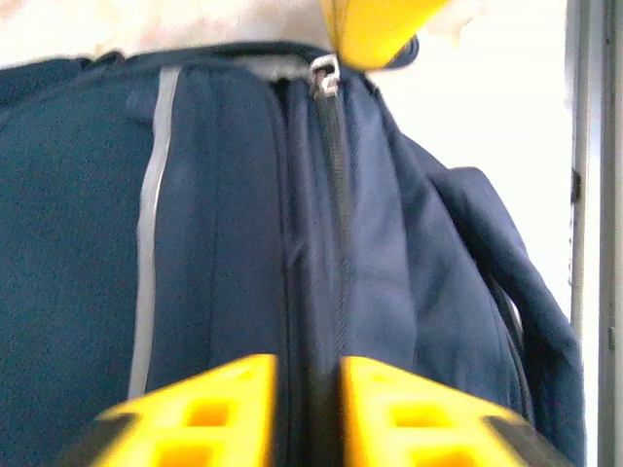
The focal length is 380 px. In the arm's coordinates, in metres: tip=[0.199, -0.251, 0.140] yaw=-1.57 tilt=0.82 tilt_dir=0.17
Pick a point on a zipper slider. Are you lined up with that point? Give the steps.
Zipper slider: pixel (323, 78)
Spot straight below the gripper: (308, 376)
Error right in the picture: about 0.004 m
Error up in the picture: about 0.092 m
Picture right, in the arm's axes = (cos(yaw), sin(yaw)) = (cos(-1.57), sin(-1.57)) = (0.001, -1.000)
Picture up, in the arm's axes = (-sin(yaw), cos(yaw)) = (1.000, 0.001)
Move = error right * picture right + error up * picture up = 0.004 * (0.001, -1.000) + 0.092 * (1.000, 0.001) = (0.092, -0.004) m
Target = tip + move = (0.199, -0.251) + (0.092, -0.004) = (0.291, -0.255) m
Length of the move = sqrt(0.092^2 + (-0.004)^2) = 0.092 m
Lined up (within 0.02 m)? 0.092 >= 0.02, so no
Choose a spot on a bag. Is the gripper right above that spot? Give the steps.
Bag: pixel (247, 179)
Spot straight below the gripper: (308, 376)
Error right in the picture: about -0.021 m
Error up in the picture: about 0.059 m
Picture right, in the arm's axes = (cos(yaw), sin(yaw)) = (cos(-1.57), sin(-1.57)) = (0.001, -1.000)
Picture up, in the arm's axes = (-sin(yaw), cos(yaw)) = (1.000, 0.001)
Move = error right * picture right + error up * picture up = -0.021 * (0.001, -1.000) + 0.059 * (1.000, 0.001) = (0.059, 0.021) m
Target = tip + move = (0.199, -0.251) + (0.059, 0.021) = (0.258, -0.230) m
Length of the move = sqrt(0.059^2 + 0.021^2) = 0.063 m
Lined up (within 0.02 m)? 0.063 >= 0.02, so no
